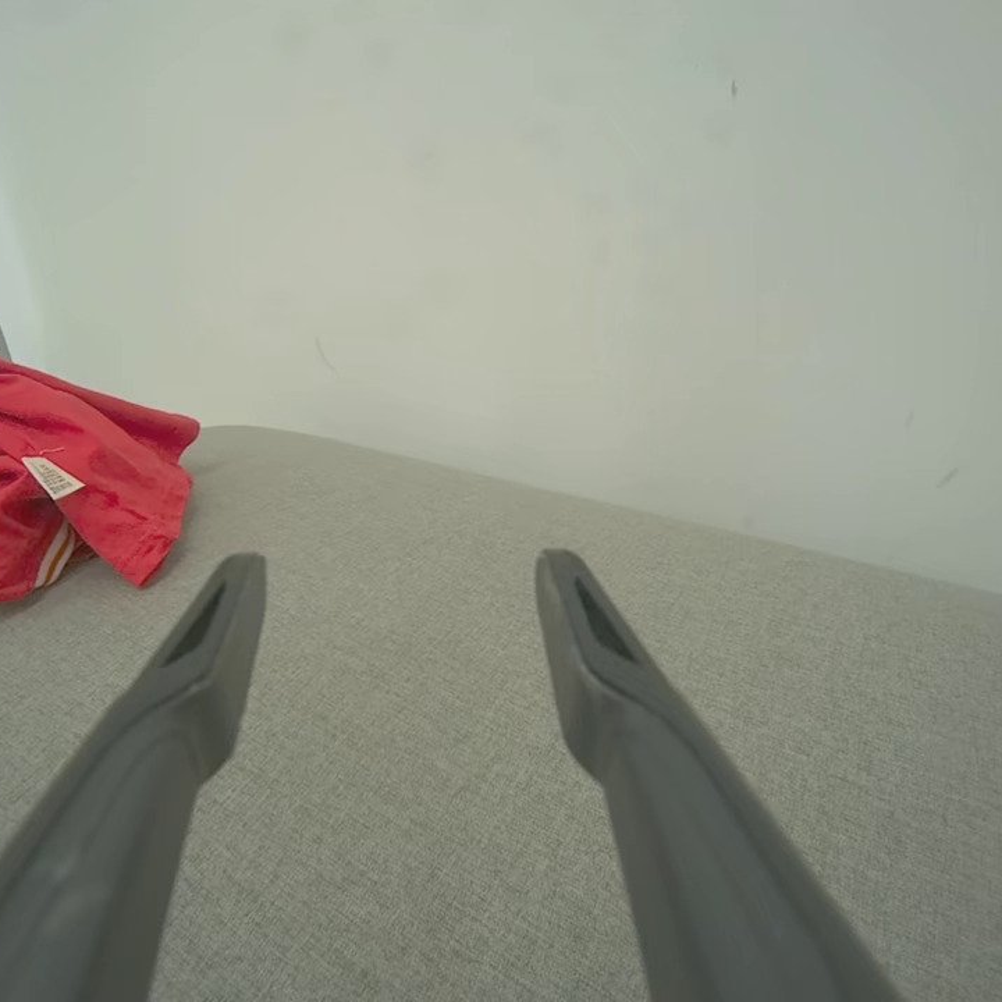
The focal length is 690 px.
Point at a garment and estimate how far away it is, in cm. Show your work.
Position in the image: (7, 480)
Endpoints: (1, 602), (43, 373)
Size in pixels = √((43 − 1)² + (602 − 373)²) = 233 px
Actual size ≈ 13.1 cm
Depth = focal length × actual size / size in pixels = 690 × 13.1 / 233 = 38.8 cm
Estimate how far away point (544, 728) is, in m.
0.28
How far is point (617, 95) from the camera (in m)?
0.47
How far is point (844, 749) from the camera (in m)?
0.27
